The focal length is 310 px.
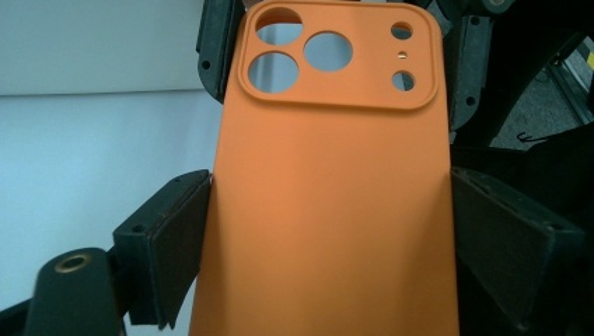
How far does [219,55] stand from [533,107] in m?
1.28

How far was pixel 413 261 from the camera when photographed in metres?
0.08

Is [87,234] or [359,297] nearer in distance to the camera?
[359,297]

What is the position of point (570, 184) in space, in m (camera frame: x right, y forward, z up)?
(0.207, 0.228, -0.012)

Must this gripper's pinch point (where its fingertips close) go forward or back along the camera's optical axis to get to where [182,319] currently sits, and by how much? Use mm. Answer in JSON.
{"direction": "forward", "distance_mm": 52}

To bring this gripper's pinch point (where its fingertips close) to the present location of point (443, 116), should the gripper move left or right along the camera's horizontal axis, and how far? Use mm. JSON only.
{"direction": "right", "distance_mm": 35}

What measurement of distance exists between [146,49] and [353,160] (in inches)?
7.50

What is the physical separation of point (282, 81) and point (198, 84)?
0.17 m

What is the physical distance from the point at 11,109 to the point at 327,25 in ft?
0.95

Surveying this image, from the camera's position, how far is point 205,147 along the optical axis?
0.23 m

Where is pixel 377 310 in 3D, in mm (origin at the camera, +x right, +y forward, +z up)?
(20, 77, -36)

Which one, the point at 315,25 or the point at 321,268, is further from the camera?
the point at 315,25

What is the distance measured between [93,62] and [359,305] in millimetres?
246

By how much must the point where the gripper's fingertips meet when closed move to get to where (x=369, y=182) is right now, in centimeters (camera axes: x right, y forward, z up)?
(1.1, -2.7, 0.3)

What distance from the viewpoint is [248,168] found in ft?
0.29

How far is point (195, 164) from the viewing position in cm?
21.8

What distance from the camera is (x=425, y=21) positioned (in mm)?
100

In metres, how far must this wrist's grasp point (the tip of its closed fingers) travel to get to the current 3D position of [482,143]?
0.45

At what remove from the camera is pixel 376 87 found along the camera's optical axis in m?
0.09

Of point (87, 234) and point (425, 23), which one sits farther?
point (87, 234)

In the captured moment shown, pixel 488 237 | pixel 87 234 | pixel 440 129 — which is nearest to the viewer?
pixel 488 237

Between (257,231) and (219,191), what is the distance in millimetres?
16

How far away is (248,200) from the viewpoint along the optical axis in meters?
0.09

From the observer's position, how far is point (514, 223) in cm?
6.1

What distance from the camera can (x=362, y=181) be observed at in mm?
87

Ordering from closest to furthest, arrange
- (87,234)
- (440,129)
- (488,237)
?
1. (488,237)
2. (440,129)
3. (87,234)

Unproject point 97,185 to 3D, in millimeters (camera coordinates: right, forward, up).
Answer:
(-140, 211, -12)
